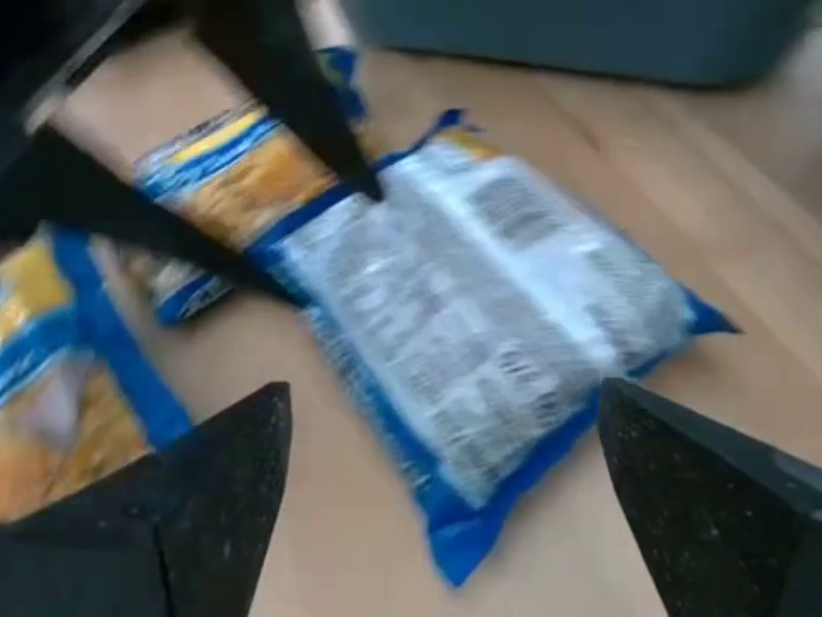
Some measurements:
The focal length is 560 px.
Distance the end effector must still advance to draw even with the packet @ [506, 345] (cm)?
Approximately 5.8 cm

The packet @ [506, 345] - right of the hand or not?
Yes

